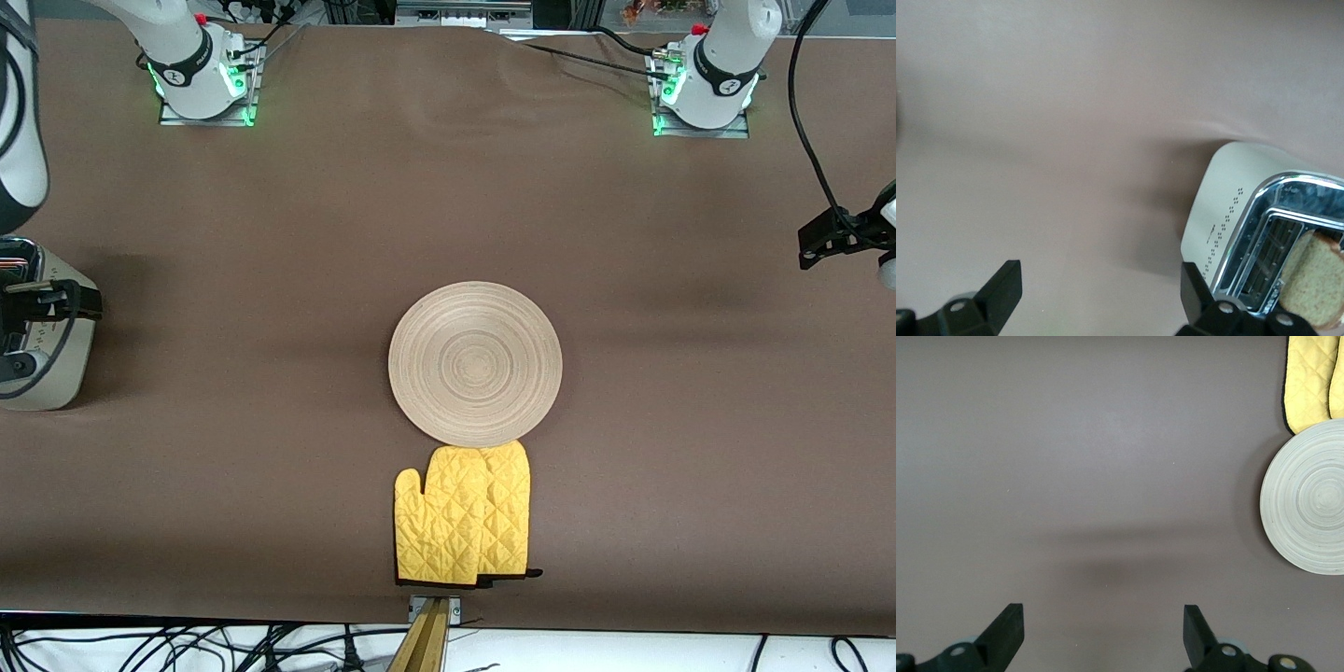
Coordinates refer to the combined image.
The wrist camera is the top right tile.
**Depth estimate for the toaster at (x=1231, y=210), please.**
34.7 centimetres.

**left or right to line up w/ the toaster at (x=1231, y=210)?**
Right.

